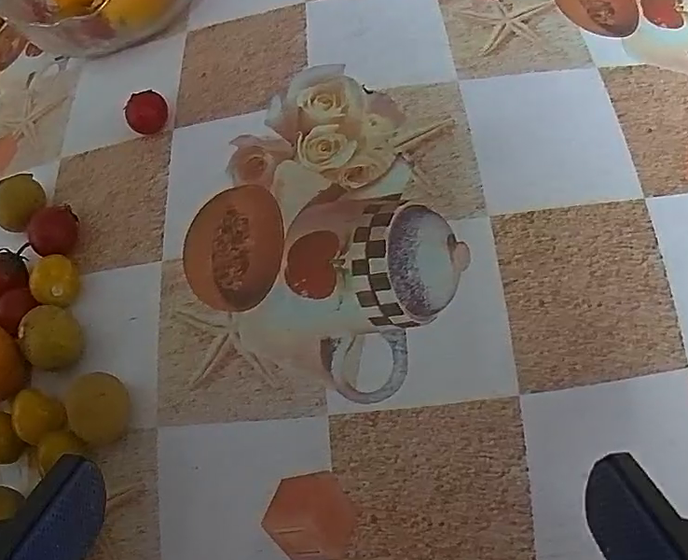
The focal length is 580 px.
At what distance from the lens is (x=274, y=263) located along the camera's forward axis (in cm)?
21.4

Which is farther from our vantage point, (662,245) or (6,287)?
(6,287)

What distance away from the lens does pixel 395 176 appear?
0.718ft

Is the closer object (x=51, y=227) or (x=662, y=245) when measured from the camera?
(x=662, y=245)

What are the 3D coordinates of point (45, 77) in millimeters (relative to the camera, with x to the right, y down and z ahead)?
(-173, -119, 287)

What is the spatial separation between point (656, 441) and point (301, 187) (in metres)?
0.162

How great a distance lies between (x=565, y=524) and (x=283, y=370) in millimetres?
109

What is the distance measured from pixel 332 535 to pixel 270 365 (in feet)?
0.206

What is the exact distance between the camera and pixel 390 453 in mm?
182

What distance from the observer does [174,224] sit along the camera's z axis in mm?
229

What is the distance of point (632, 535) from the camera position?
0.083 meters

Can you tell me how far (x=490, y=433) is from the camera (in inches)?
7.02

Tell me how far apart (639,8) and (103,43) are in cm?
26.7

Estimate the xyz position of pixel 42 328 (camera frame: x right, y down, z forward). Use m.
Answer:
(-0.115, 0.018, 0.197)

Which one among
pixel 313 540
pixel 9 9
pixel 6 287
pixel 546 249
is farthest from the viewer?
pixel 9 9

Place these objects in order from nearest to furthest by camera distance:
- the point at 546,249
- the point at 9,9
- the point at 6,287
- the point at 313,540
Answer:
the point at 313,540 → the point at 546,249 → the point at 6,287 → the point at 9,9

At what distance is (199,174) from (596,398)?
0.589 feet

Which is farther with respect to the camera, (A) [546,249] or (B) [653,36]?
(B) [653,36]

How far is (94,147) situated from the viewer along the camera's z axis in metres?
0.256

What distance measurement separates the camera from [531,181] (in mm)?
208

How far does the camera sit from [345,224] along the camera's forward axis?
0.215 m

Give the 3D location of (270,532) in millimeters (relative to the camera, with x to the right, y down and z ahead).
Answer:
(-25, 85, 179)
